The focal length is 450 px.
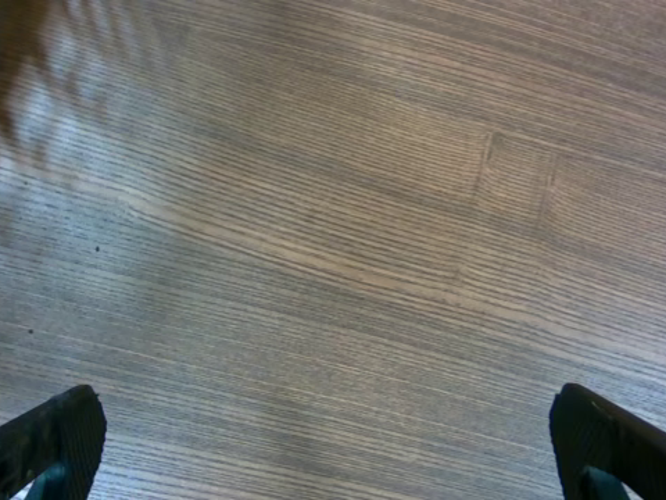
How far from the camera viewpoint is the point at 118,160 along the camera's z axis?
21.1 centimetres

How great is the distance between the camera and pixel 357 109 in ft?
0.75

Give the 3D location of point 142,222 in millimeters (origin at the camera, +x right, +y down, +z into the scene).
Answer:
(-88, -13, 208)

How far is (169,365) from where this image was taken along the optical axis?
0.20 m

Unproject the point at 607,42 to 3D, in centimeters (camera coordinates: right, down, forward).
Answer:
(15.4, -11.7, 25.2)

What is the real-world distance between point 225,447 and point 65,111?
17.2cm

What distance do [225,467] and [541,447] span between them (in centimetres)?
14.8

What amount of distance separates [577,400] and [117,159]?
0.679ft

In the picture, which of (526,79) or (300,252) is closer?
(300,252)

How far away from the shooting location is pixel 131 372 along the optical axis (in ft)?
0.65

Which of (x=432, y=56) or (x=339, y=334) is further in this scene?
(x=432, y=56)

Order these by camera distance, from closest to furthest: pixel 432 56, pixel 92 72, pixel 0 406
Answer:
pixel 0 406 → pixel 92 72 → pixel 432 56

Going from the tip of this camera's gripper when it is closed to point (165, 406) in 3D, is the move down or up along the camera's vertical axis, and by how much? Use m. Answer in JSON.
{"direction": "down", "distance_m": 0.035}

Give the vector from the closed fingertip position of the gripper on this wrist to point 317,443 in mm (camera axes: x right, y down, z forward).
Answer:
(-6, 53, 107)

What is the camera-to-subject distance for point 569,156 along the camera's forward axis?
0.781 ft

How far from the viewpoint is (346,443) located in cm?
20.3

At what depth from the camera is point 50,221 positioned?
0.20 meters

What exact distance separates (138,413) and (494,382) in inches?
6.46

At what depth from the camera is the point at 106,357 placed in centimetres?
19.7

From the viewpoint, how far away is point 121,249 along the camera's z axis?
20.5 cm

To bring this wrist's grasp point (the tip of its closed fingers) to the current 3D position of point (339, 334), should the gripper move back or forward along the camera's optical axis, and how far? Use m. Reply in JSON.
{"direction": "forward", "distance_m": 0.115}

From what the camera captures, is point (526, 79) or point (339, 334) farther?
point (526, 79)

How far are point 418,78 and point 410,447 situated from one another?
183 millimetres

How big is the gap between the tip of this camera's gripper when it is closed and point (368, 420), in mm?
120

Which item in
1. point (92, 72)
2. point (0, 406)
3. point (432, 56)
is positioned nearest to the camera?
point (0, 406)

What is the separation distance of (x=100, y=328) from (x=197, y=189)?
76 millimetres

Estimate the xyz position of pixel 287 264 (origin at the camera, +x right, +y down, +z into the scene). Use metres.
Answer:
(-0.021, 0.007, 0.212)
